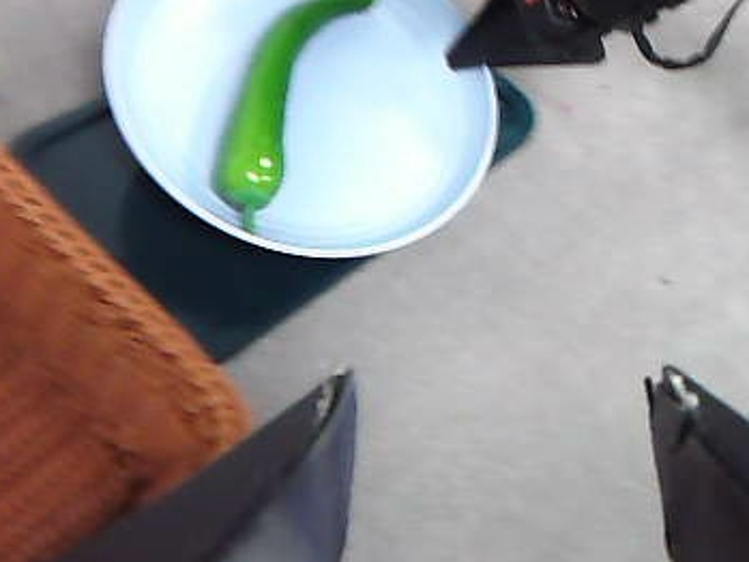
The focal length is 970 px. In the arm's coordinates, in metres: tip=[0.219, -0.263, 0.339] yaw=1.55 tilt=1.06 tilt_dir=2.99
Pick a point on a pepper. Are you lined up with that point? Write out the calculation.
Pepper: pixel (275, 97)
Going straight down, the gripper lands: below the image
Offset right in the image ≈ -0.065 m
Offset up in the image ≈ 0.320 m
Image right, in the arm's axes = (cos(yaw), sin(yaw)) = (cos(1.55), sin(1.55)) = (0.021, 1.000)
Image up, in the arm's axes = (-sin(yaw), cos(yaw)) = (-1.000, 0.021)
Move = offset right × image right + offset up × image up = -0.065 × (0.021, 1.000) + 0.320 × (-1.000, 0.021) = (-0.321, -0.058) m
Target = tip + move = (0.219, -0.263) + (-0.321, -0.058) = (-0.102, -0.321) m
Length of the move = √((-0.321)² + (-0.058)²) = 0.326 m
Lined up (within 0.02 m)? 0.326 ≥ 0.02, so no
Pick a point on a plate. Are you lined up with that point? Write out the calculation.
Plate: pixel (385, 140)
Going straight down, the gripper lands: below the image
Offset right in the image ≈ -0.002 m
Offset up in the image ≈ 0.322 m
Image right, in the arm's axes = (cos(yaw), sin(yaw)) = (cos(1.55), sin(1.55)) = (0.021, 1.000)
Image up, in the arm's axes = (-sin(yaw), cos(yaw)) = (-1.000, 0.021)
Move = offset right × image right + offset up × image up = -0.002 × (0.021, 1.000) + 0.322 × (-1.000, 0.021) = (-0.322, 0.005) m
Target = tip + move = (0.219, -0.263) + (-0.322, 0.005) = (-0.103, -0.258) m
Length of the move = √((-0.322)² + 0.005²) = 0.322 m
Lined up (within 0.02 m)? 0.322 ≥ 0.02, so no
